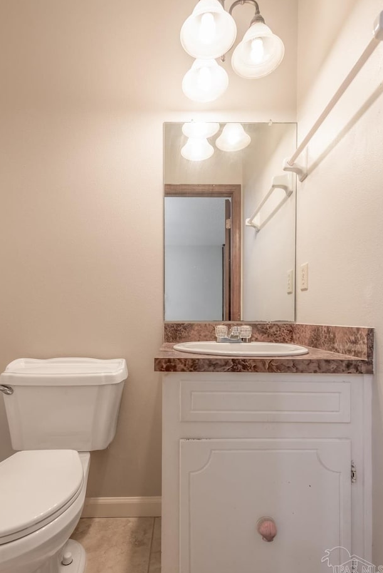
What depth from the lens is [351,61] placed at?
1008 millimetres

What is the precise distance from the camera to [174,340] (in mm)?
1446

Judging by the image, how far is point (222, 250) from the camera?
1484mm

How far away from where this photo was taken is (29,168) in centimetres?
148

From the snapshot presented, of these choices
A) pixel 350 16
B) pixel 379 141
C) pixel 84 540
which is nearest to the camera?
pixel 379 141

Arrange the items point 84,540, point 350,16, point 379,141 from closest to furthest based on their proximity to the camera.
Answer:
1. point 379,141
2. point 350,16
3. point 84,540

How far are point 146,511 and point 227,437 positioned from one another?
2.77 feet

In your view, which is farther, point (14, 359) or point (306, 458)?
point (14, 359)

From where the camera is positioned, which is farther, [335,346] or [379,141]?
[335,346]

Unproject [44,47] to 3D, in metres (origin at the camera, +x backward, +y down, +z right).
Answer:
(-1.49, -1.11, -0.68)

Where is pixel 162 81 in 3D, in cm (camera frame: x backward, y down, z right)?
(-150, -95, -13)

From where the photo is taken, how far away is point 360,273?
3.08 feet

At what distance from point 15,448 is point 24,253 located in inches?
32.1

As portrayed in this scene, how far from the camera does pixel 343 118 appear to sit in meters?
1.04

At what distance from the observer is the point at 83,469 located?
1092 millimetres

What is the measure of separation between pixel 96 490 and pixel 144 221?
125 centimetres

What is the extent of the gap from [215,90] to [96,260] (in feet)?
2.96

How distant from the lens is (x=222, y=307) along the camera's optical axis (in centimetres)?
147

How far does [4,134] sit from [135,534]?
1841mm

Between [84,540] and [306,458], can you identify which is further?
[84,540]

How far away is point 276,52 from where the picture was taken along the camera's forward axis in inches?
49.7

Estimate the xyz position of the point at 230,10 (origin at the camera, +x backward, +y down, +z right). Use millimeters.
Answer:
(-1344, -1153, 165)

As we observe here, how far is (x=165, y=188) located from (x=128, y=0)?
88cm
